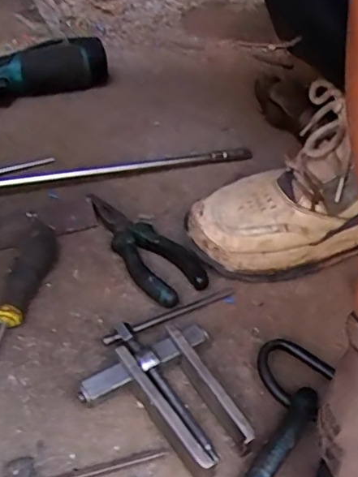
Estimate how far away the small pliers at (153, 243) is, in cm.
47.8
